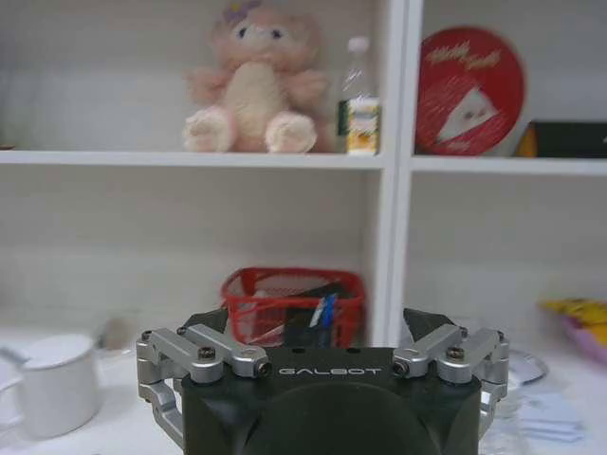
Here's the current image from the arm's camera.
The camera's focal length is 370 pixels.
What's the depth of the point at (438,116) in this frame?
about 63.6 cm
What is the depth value of the point at (303,209)?
about 76.2 cm
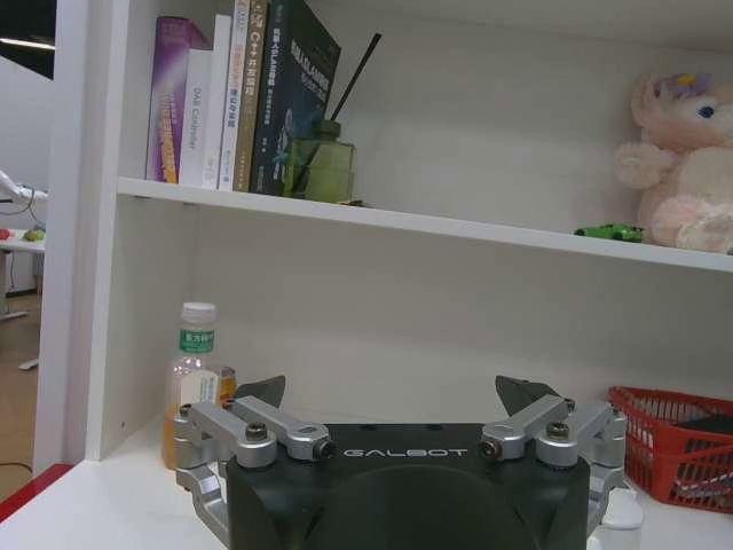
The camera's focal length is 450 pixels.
What's the depth of the point at (270,210) in this frame?
about 51.2 cm
What is the depth value of the point at (653,485)?
about 62.8 cm
